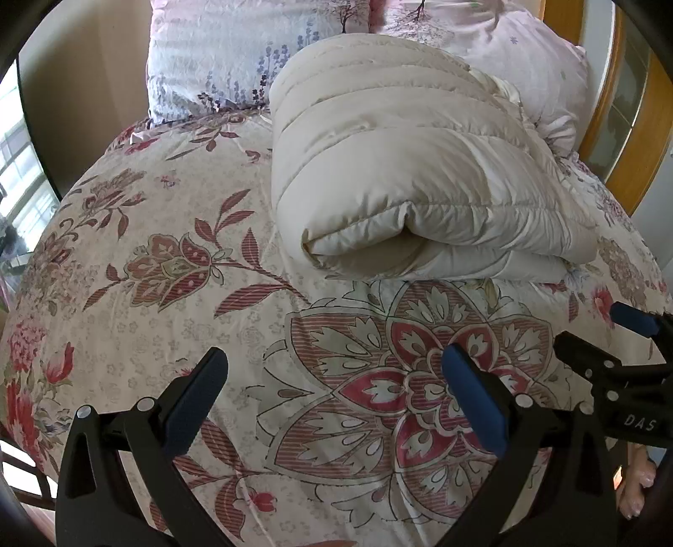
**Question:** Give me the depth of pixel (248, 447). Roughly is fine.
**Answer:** about 10 cm

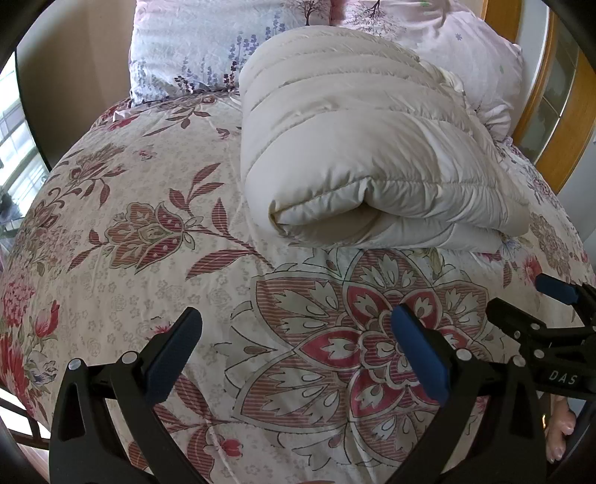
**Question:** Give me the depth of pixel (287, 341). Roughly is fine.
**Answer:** about 12 cm

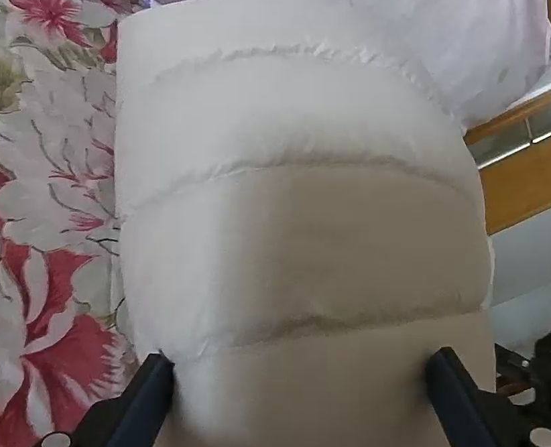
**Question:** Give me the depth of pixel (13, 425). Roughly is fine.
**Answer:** about 10 cm

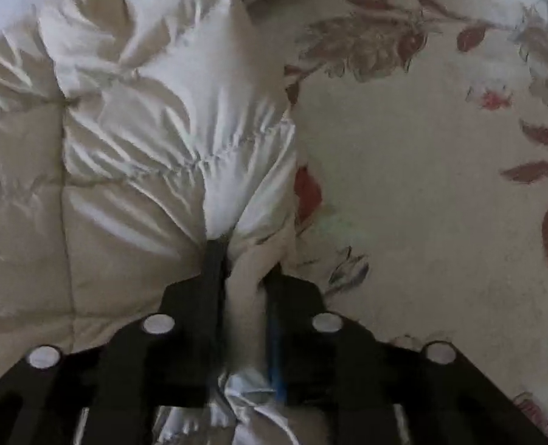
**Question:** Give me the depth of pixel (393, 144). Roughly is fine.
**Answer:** about 17 cm

